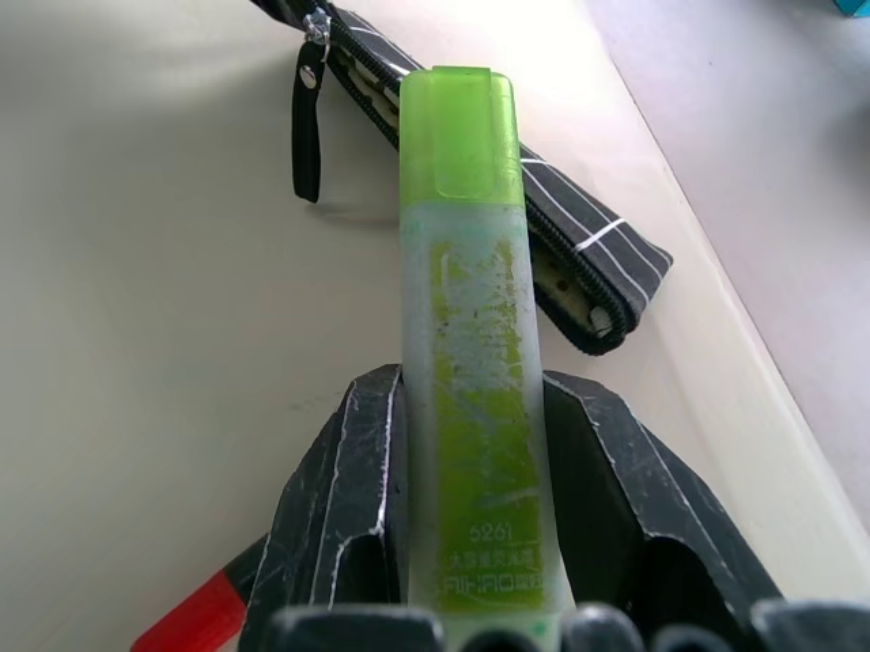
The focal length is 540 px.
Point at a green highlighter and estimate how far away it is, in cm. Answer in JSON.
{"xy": [487, 569], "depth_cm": 7.9}
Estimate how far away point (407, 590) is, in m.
0.071
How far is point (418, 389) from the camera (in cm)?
8.9
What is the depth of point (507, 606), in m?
0.078
